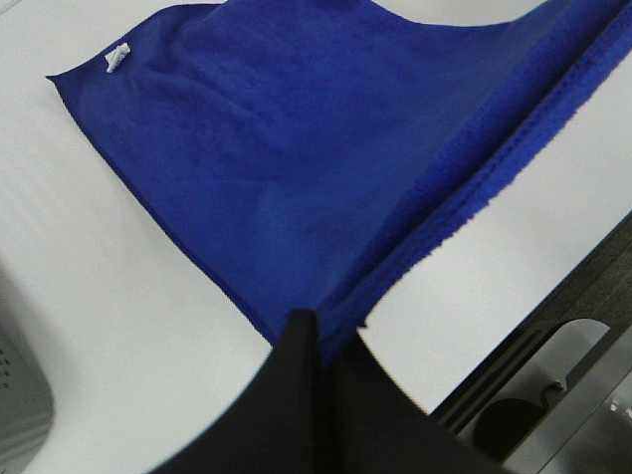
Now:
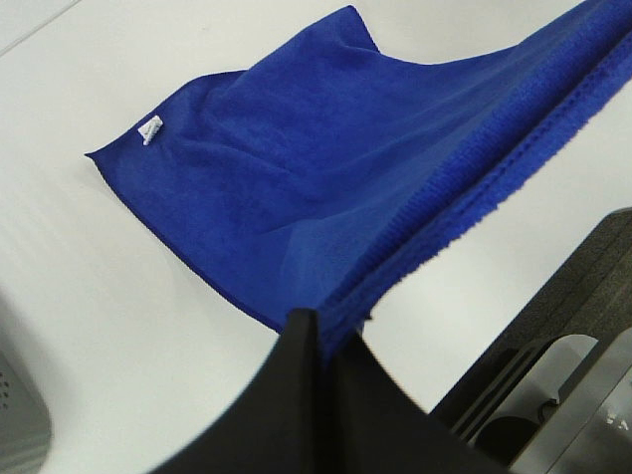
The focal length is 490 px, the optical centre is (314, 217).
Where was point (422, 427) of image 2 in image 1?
on the gripper
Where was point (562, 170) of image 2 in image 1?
[592, 156]
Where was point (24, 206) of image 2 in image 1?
[24, 175]
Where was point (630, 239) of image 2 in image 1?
out of view
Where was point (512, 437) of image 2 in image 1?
[514, 419]
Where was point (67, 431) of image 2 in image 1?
[69, 409]
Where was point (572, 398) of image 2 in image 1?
[581, 386]
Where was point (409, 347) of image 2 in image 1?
[422, 335]
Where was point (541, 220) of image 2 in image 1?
[567, 208]
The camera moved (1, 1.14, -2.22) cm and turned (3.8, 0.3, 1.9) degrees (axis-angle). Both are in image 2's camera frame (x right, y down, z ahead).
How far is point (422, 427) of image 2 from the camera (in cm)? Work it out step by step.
In image 1: it moves with the camera, so can't triangulate
Estimated depth: about 7.1 cm
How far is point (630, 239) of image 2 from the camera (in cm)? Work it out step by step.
In image 1: out of view, so can't triangulate
Estimated depth: about 128.7 cm
